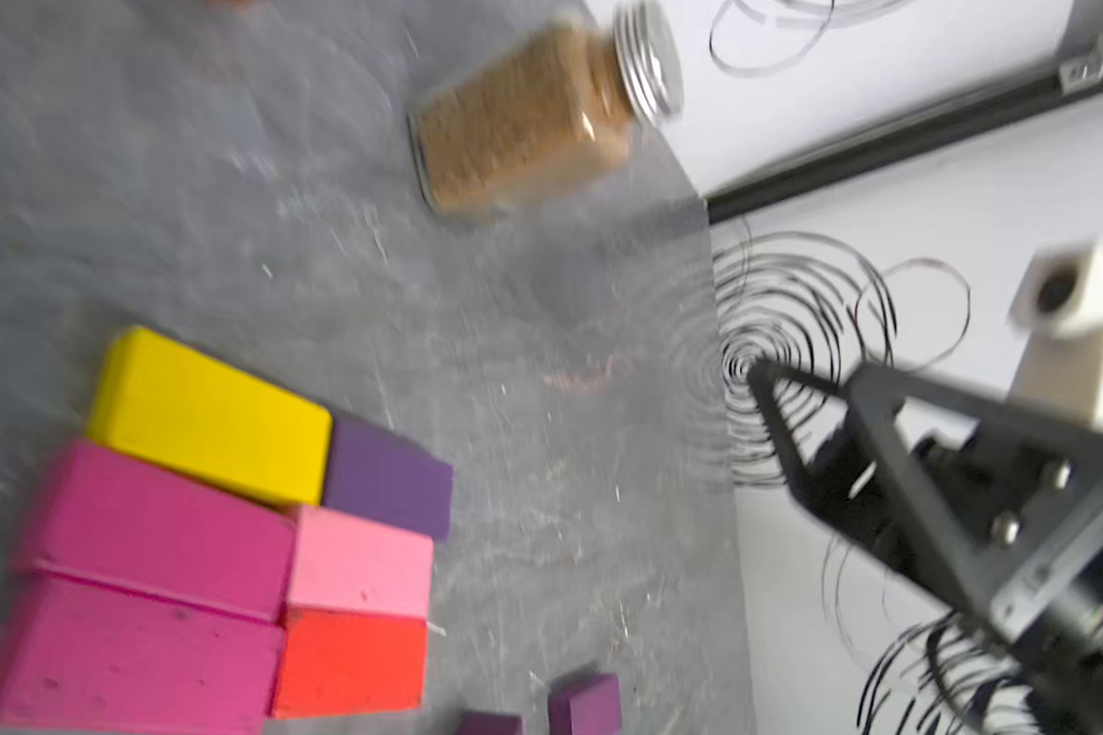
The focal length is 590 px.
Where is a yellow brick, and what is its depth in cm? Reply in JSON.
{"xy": [181, 410], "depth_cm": 15.5}
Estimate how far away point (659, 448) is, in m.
0.505
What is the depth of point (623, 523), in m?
0.422
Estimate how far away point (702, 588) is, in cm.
56.3
